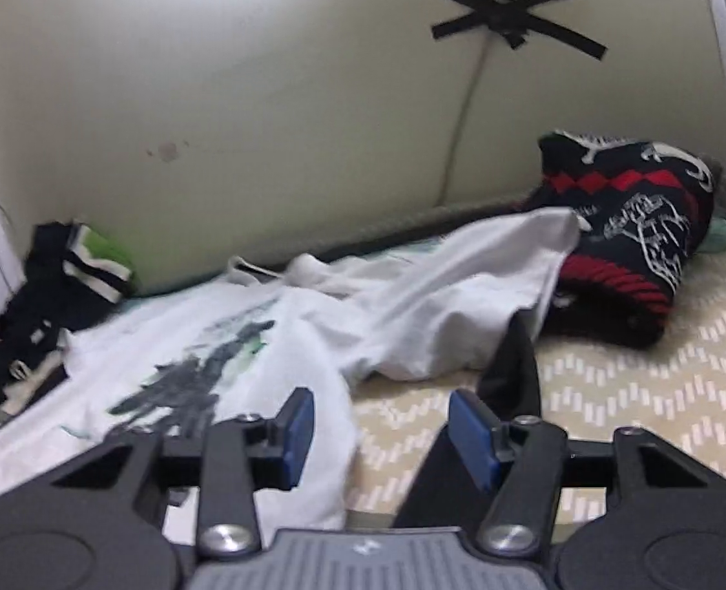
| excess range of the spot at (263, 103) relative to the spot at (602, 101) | 107 mm. |
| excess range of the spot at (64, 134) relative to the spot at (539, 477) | 590 mm. |
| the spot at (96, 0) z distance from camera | 538 mm. |
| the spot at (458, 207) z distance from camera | 526 mm. |
